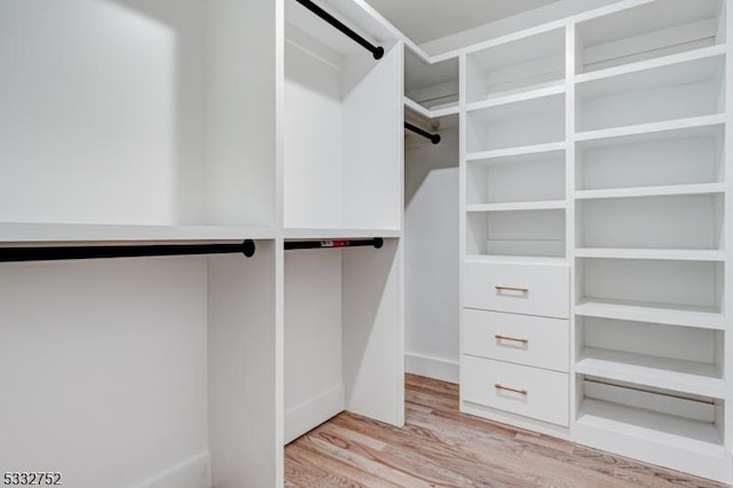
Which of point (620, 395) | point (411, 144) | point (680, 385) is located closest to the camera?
point (680, 385)

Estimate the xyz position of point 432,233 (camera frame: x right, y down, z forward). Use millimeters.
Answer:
(459, -76, 2754)

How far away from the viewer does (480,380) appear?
207cm

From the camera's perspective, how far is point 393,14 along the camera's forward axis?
7.57ft

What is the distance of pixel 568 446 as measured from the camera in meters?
1.79

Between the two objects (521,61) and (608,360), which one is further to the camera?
(521,61)

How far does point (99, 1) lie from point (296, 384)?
1.62 meters

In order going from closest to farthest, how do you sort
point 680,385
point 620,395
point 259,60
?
point 259,60
point 680,385
point 620,395

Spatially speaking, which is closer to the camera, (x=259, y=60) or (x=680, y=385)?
(x=259, y=60)

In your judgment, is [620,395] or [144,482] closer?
[144,482]

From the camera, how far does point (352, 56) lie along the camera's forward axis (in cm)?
206

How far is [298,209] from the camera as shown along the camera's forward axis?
189 centimetres

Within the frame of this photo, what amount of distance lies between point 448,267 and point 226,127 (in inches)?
69.2

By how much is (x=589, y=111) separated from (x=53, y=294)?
2459 millimetres

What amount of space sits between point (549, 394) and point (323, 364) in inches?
43.6

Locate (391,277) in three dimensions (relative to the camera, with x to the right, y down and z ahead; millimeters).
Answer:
(124, 171, 1996)

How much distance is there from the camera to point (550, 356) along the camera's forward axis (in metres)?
1.88

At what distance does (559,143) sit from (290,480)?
1.89 meters

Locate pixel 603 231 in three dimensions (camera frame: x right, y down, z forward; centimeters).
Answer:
(126, -6, 210)

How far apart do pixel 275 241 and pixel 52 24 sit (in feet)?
2.76

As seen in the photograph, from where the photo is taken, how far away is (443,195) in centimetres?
270

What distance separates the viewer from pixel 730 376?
1.52 m

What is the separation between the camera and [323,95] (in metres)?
2.00
